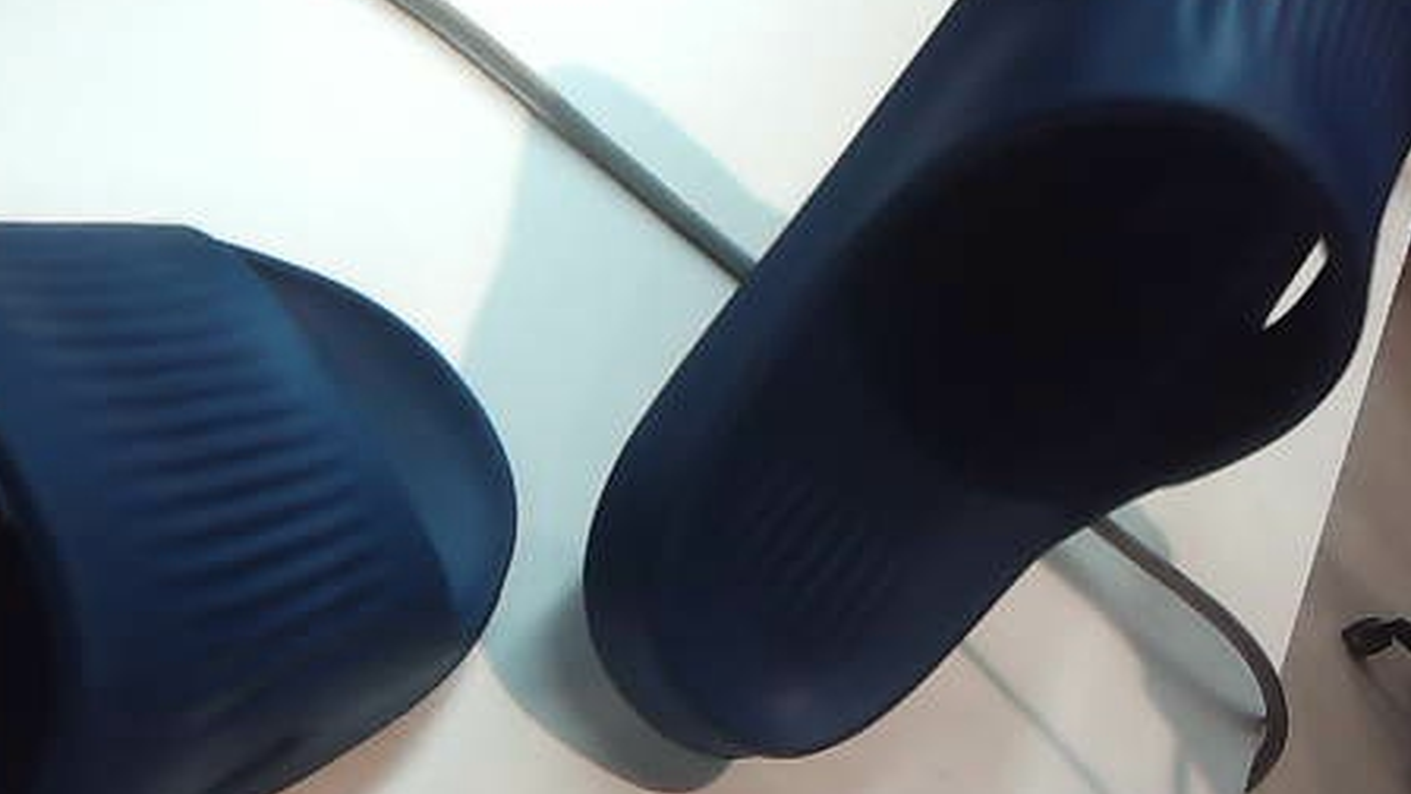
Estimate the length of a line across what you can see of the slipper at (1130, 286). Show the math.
Actual span ≈ 10.7 cm
Endpoints: (887, 102), (1299, 414)
Span in pixels = √((1299 - 887)² + (414 - 102)²) = 517 px
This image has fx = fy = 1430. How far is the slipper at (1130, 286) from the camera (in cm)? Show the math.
Distance from the camera = focal length × actual span / span in pixels = 1430 × 10.7 / 517 = 29.6 cm
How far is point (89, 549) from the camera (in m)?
0.180
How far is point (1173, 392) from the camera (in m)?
0.313
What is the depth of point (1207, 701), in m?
0.485
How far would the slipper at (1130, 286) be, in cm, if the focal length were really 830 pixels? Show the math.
Distance from the camera = focal length × actual span / span in pixels = 830 × 10.7 / 517 = 17.2 cm
